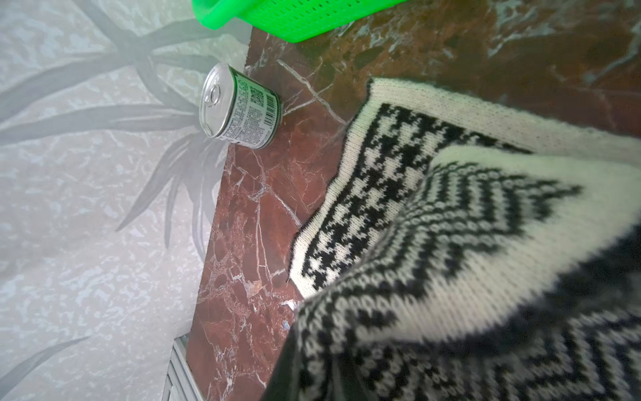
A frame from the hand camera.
Query: I need to know whether the tin can at (239, 107) is less than 0.1 m from the hand's fingertips. Write 1 for yes and 0 for no.
Result: 0
